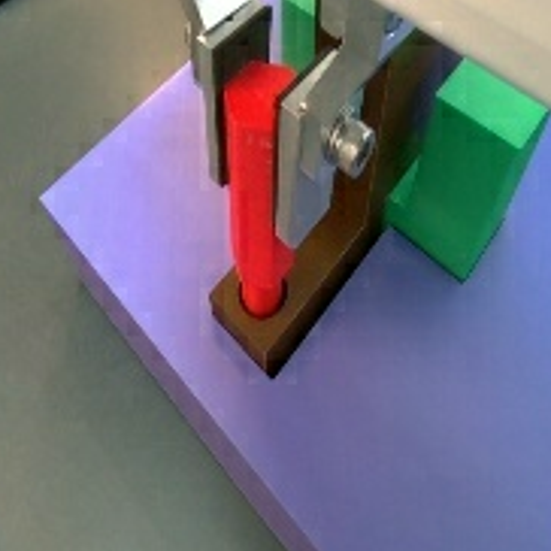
How far does the purple board @ (437,476) lie from the point of view of this shot? Roughly is fine.
16 cm
How far is the brown bar @ (319,289) from where the picture was taken? Roughly is fine.
18 cm
Tell me which of point (537,213) and point (443,104) is more distant from the lens.
Point (537,213)
What's the range from the camera to point (240,425)? Roughly is fine.
17 cm
